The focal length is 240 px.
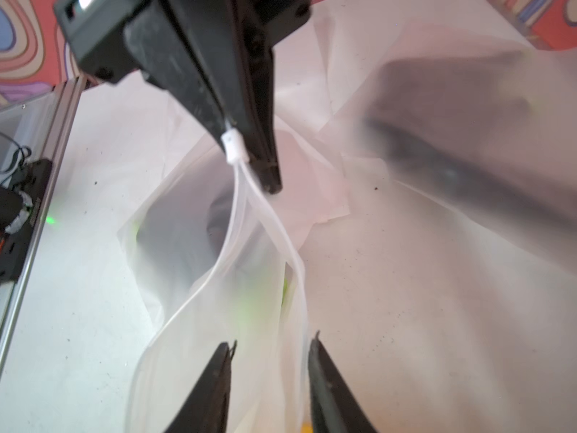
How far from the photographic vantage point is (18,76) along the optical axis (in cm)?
45.9

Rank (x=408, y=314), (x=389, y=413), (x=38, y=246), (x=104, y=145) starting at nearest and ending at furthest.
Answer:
(x=389, y=413), (x=408, y=314), (x=38, y=246), (x=104, y=145)

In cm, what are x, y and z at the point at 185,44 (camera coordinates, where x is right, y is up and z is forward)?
(-4.1, 6.4, 9.3)

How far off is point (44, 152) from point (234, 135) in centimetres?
52.5

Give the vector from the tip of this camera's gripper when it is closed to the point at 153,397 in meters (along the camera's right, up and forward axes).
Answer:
(-0.125, -0.114, 0.132)

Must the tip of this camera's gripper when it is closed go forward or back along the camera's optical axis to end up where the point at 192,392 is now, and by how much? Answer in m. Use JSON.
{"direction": "back", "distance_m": 0.028}

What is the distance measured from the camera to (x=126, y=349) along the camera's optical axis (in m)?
0.250

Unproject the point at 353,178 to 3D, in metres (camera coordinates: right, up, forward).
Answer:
(0.073, 0.041, 0.285)

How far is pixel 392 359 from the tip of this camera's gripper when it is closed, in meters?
0.162

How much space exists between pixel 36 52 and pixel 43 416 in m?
0.580

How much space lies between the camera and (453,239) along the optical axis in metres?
0.243

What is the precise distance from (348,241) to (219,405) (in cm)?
20.5

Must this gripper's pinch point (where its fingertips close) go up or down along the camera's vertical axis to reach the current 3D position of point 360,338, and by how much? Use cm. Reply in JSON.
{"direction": "down", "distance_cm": 5.1}

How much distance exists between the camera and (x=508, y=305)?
0.216 meters

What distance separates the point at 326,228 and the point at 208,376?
206mm

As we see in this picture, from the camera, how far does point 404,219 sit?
25.8cm

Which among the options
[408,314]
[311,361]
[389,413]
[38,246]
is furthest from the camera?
[38,246]

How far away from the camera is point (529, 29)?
1.139 feet

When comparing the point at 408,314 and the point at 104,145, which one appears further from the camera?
the point at 104,145

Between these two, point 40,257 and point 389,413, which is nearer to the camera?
point 389,413

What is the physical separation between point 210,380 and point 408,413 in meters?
0.197

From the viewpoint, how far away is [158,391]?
0.229 metres

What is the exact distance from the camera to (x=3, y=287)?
1.009 ft

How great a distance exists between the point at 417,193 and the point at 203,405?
0.872 ft

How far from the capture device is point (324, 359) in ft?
0.269

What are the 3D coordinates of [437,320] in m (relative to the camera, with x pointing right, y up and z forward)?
(0.128, -0.084, 0.219)
